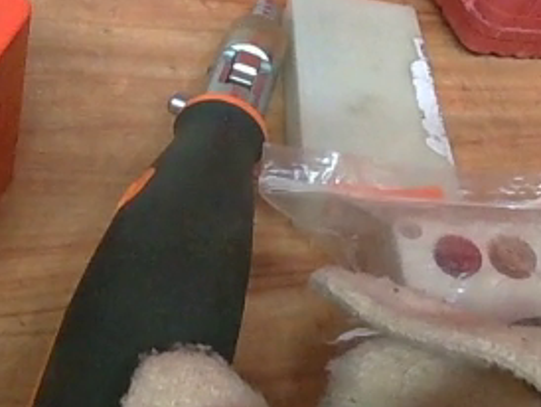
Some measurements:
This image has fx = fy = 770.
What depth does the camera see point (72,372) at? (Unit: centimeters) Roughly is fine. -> Point (72,372) sits about 14 cm away.
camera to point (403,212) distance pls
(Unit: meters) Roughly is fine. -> Roughly 0.19 m.
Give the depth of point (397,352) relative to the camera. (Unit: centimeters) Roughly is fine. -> It's roughly 14 cm from the lens.
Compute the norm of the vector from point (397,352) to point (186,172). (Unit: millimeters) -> ~71 mm
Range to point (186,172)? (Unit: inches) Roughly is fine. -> That's 7 in.
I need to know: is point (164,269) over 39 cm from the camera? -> No.
